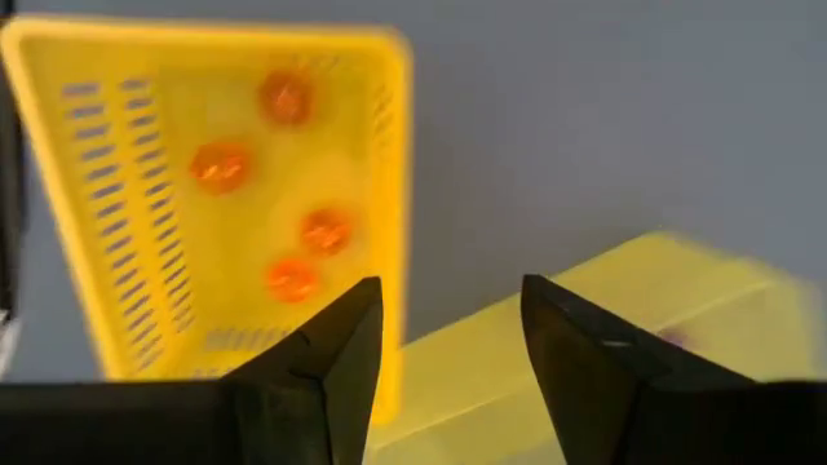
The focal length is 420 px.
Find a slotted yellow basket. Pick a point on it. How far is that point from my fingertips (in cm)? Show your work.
Where the fingertips would meet: pixel (453, 302), depth ≈ 10.9 cm
Slotted yellow basket: pixel (194, 194), depth ≈ 19.0 cm
Ahead = object depth − fingertip depth = 19.0 − 10.9 = 8.1 cm
Right of the fingertips ≈ -11.0 cm
Down from the fingertips ≈ -3.5 cm
Distance = √(ahead² + right² + down²) = √(8.1² + (-11.0)² + (-3.5)²) = 14.1 cm
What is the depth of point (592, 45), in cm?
17.3
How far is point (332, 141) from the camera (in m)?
0.183
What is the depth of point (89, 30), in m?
0.115
